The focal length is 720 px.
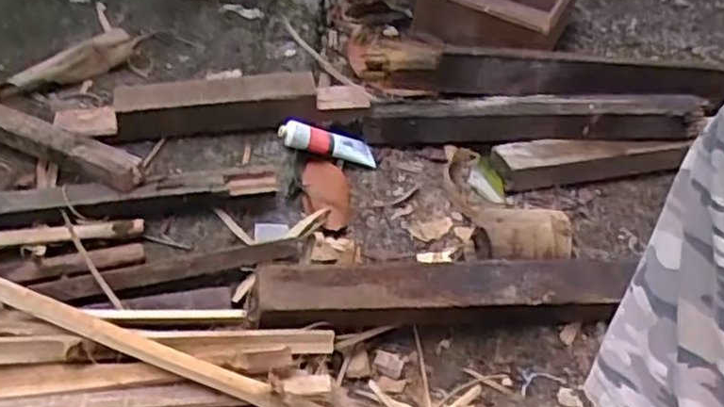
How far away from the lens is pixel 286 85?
92.7 cm

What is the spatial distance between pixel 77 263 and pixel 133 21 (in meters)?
0.491

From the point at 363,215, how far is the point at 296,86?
188 millimetres

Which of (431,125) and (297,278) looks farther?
(431,125)

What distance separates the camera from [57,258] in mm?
734

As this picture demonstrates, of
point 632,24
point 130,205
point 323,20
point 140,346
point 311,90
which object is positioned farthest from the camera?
point 632,24

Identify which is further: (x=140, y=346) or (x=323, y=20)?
(x=323, y=20)

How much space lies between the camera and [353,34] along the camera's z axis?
1.175 meters

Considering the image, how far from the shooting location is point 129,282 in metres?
0.738

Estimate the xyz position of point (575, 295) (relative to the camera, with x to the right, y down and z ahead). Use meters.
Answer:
(0.237, 0.102, 0.795)

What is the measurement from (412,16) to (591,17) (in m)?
0.369

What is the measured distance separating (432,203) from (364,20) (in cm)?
40.8

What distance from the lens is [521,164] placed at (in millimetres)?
968

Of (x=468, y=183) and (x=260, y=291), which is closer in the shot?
(x=260, y=291)

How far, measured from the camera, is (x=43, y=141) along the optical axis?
833mm

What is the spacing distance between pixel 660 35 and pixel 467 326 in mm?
818

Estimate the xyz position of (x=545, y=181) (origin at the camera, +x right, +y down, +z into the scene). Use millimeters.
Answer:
(250, -30, 976)

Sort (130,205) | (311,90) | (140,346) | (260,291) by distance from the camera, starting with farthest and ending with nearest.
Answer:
(311,90)
(130,205)
(260,291)
(140,346)

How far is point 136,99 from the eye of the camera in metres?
0.894

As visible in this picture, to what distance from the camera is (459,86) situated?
100.4 centimetres

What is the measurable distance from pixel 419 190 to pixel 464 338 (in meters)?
0.234

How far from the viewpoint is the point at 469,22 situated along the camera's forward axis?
3.887ft

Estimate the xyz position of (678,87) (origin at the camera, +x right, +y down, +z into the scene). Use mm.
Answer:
(467, -172, 1053)
